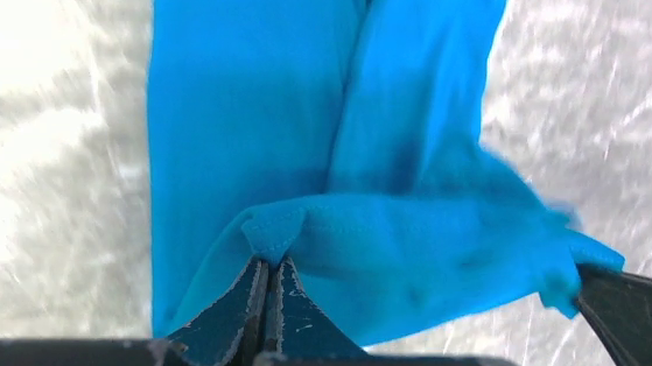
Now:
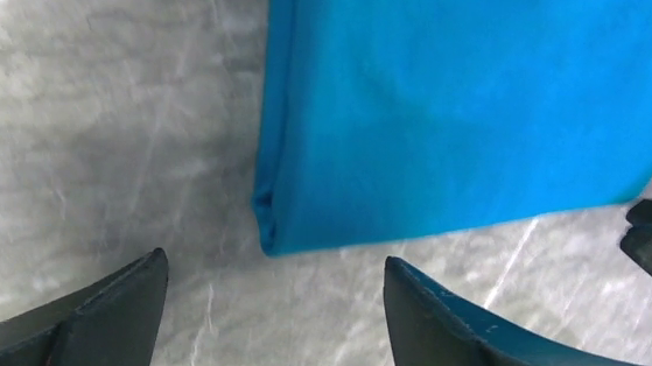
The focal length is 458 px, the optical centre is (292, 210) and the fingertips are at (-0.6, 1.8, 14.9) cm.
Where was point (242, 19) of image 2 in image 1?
[131, 168]
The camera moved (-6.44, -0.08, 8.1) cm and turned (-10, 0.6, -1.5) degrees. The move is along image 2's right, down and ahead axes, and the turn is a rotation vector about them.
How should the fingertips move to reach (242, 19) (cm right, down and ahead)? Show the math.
Same point in image 1: (131, 168)
Lens distortion: small
Corrected for the turn = (131, 168) rotated by (10, -0.6, 1.5) degrees = (122, 80)
Parallax in x = 122 - 242 = -120 px
Pixels from centre = 122 - 292 = -170 px
Depth = (focal length · move right - pixels from centre · move ahead) / parallax = (458 · (-6.44) - (-170) · 8.1) / (-120) = (-2949.52 - (-1377)) / (-120) = -1572.52 / (-120) = 13.1 cm
Right of the camera = (x - centre x) · depth / focal length = (242 - 292) · 13.1 / 458 = -1.4 cm
Down from the camera = (y - centre y) · depth / focal length = (19 - 210) · 13.1 / 458 = -5.5 cm
From the fingertips = (right, down, depth) - fingertips = (-1.4, -5.5, 13.1) - (-0.6, 1.8, 14.9) = (-0.8, -7.3, -1.8) cm
Between the fingers? no
